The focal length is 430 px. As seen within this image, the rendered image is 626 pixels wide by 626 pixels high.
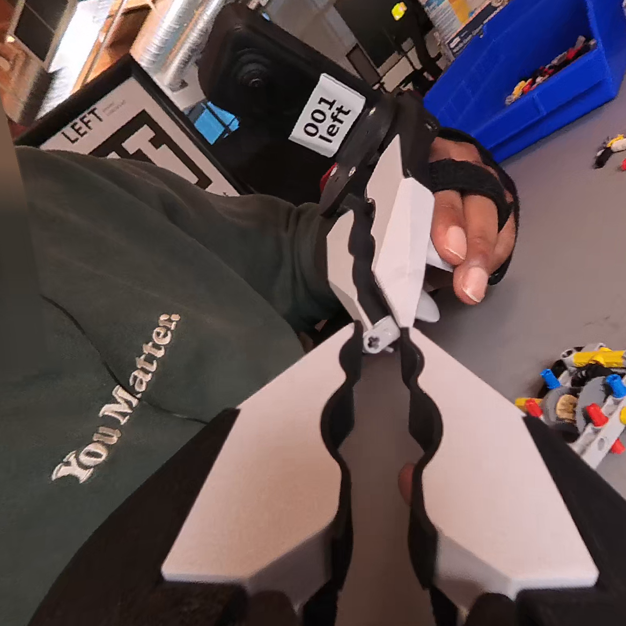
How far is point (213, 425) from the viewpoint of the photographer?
0.093 meters

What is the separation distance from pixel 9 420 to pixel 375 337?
0.696 feet

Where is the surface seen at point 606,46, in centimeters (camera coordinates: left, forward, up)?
(-26.3, 37.9, 23.4)

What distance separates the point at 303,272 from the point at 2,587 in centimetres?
33.8

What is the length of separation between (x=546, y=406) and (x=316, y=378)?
0.120 m

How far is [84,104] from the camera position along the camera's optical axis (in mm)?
819

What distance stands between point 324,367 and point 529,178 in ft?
1.281

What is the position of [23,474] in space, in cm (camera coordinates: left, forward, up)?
(14.4, 23.9, -8.5)

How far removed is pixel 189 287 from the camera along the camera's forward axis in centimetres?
37.3

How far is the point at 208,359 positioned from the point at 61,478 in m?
0.112

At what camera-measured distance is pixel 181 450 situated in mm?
87

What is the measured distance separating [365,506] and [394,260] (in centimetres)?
15.4

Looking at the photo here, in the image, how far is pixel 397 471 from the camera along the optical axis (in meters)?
0.242

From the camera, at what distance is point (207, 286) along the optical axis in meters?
0.384

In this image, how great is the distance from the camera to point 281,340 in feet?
1.242

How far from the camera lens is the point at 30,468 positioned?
0.242 metres

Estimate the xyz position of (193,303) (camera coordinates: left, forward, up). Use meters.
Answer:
(0.089, 0.363, 0.003)

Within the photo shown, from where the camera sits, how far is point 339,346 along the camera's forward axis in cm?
11.8
